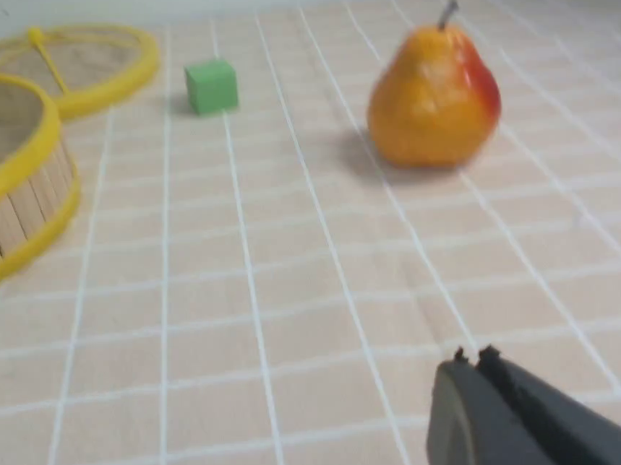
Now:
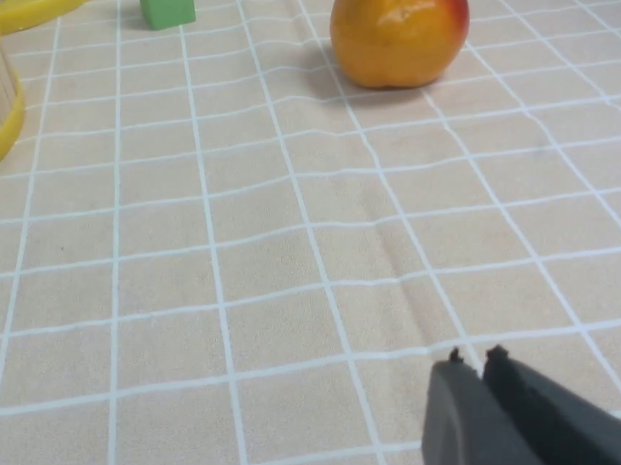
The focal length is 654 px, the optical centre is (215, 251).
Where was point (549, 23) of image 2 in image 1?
[578, 102]
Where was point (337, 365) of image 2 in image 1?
[381, 430]
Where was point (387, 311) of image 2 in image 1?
[429, 378]
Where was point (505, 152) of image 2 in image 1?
[540, 224]
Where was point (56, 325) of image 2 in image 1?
[109, 391]
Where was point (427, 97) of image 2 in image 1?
[462, 175]
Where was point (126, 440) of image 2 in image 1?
out of view
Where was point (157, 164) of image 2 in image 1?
[203, 240]
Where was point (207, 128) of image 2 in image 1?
[250, 206]
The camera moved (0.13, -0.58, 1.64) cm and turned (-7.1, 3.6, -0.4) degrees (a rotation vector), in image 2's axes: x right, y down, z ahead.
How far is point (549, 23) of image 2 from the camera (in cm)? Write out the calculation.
Same point in image 1: (578, 102)
Lens distortion: small
With the camera's turn undone = (578, 102) rotated by (7.1, -3.6, 0.4) degrees = (539, 23)
Parallax in x = 539 - 549 = -10 px
Pixels from centre = 539 - 215 = 324 px
Depth = (focal length · move right - pixels from centre · move ahead) / parallax = (654 · 0.13 - 324 · 1.64) / (-10) = (85.02 - 531.36) / (-10) = -446.34 / (-10) = 44.6 cm
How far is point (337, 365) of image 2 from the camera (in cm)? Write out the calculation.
Same point in image 1: (381, 430)
Lens distortion: small
With the camera's turn undone = (381, 430) rotated by (7.1, -3.6, 0.4) degrees = (333, 344)
Parallax in y = 344 - 365 = -21 px
Pixels from centre = 344 - 251 = 93 px
Depth = (focal length · move down - pixels from centre · move ahead) / parallax = (654 · (-0.58) - 93 · 1.64) / (-21) = (-379.32 - 152.52) / (-21) = -531.84 / (-21) = 25.3 cm
